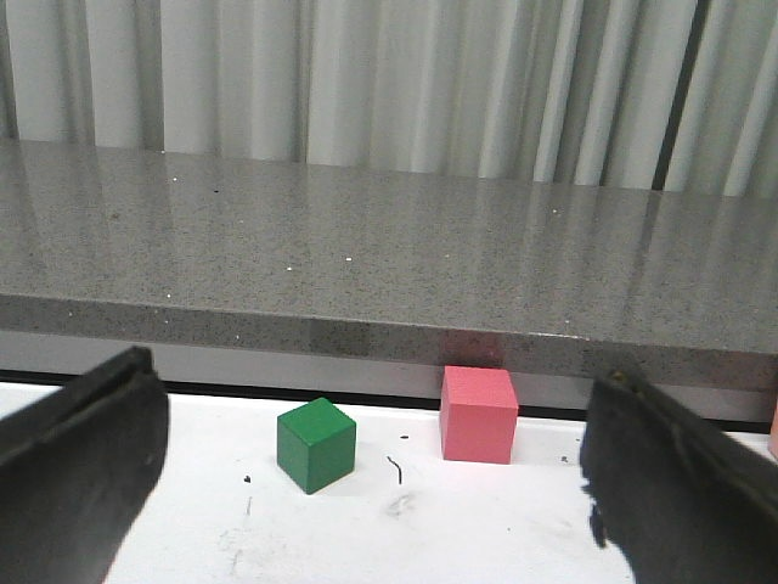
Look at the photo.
- From this photo, how wide is the green cube at (317,434)?
- About 75 mm.
- How wide is the pink cube at (479,406) from the gripper's point of view?
- About 65 mm.
- depth from camera for the green cube at (317,434)
- About 473 mm.
